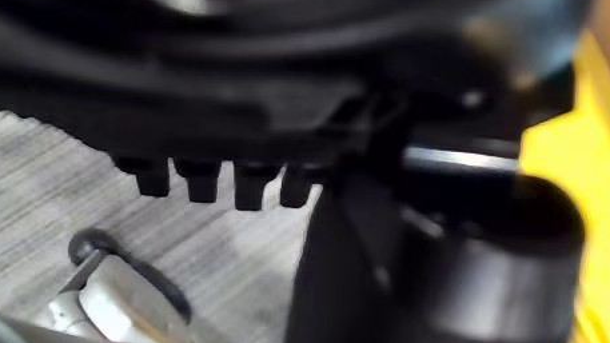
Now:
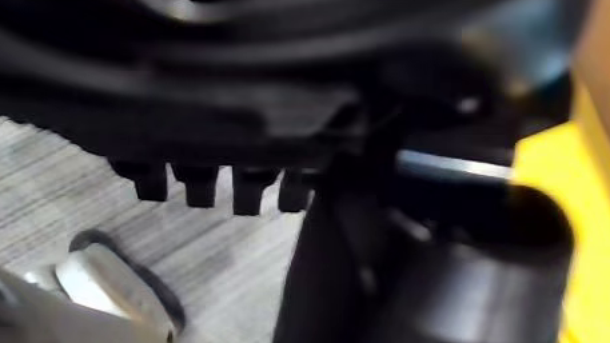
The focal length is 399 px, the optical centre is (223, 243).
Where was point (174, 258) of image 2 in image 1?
[176, 252]
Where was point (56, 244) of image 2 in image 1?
[55, 245]
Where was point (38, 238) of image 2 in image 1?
[36, 240]
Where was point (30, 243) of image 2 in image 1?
[28, 246]
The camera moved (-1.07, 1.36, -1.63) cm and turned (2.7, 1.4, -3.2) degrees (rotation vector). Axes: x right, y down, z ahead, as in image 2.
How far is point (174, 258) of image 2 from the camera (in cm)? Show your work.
Match in image 1: (176, 252)
Lens distortion: small
Without the rotation = (176, 252) rotated by (-2.7, -1.4, 3.2) degrees = (165, 268)
Shift in y = 268 - 258 = 10 px
Pixels from centre = 268 - 243 = 25 px
Depth = (focal length · move down - pixels from centre · move ahead) / shift = (399 · 1.36 - 25 · (-1.63)) / 10 = (542.64 - (-40.75)) / 10 = 583.39 / 10 = 58.3 cm
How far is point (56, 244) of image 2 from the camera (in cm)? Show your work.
Match in image 1: (55, 245)
Lens distortion: small
Without the rotation = (55, 245) rotated by (-2.7, -1.4, 3.2) degrees = (43, 254)
Shift in x = 43 - 56 = -13 px
Pixels from centre = 43 - 223 = -180 px
Depth = (focal length · move right - pixels from centre · move ahead) / shift = (399 · (-1.07) - (-180) · (-1.63)) / (-13) = (-426.93 - 293.4) / (-13) = -720.33 / (-13) = 55.4 cm
